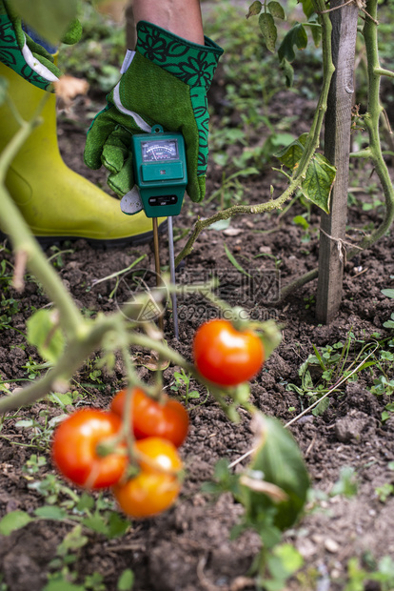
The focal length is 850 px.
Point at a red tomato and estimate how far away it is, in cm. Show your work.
Location: (151, 480)
Edge pixels: (134, 517), (169, 441)
Apparent size = sqrt((169 - 134)^2 + (517 - 441)^2) = 84 px
Real size ≈ 6.4 cm
Depth = focal length * real size / apparent size = 850 * 6.4 / 84 = 64.8 cm
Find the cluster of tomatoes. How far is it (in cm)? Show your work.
Location: (149, 428)
Edge pixels: (85, 487), (254, 333)
Apparent size = sqrt((254 - 85)^2 + (487 - 333)^2) = 229 px
Real size ≈ 17.8 cm
Depth = focal length * real size / apparent size = 850 * 17.8 / 229 = 66.1 cm
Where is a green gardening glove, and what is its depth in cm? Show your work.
Location: (157, 101)
Edge pixels: (117, 193), (186, 40)
Apparent size = sqrt((186 - 117)^2 + (193 - 40)^2) = 168 px
Real size ≈ 17.6 cm
Depth = focal length * real size / apparent size = 850 * 17.6 / 168 = 89.0 cm
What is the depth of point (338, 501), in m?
0.74
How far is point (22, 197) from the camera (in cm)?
114.0
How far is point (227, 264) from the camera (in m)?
1.10
